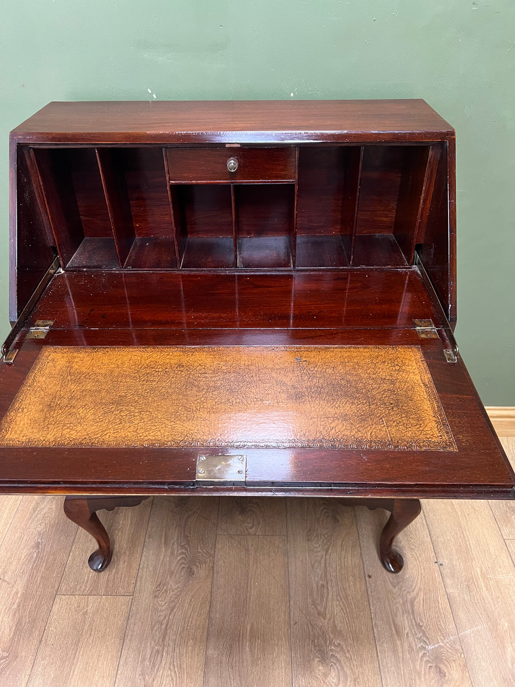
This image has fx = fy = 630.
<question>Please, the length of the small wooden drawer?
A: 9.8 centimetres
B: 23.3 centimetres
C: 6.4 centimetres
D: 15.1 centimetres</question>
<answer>B</answer>
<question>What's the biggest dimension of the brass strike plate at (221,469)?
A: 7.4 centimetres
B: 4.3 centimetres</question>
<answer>A</answer>
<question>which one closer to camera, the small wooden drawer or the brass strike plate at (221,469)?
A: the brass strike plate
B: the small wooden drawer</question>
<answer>A</answer>
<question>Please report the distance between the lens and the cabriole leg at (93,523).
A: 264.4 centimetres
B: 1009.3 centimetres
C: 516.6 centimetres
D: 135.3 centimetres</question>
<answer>D</answer>
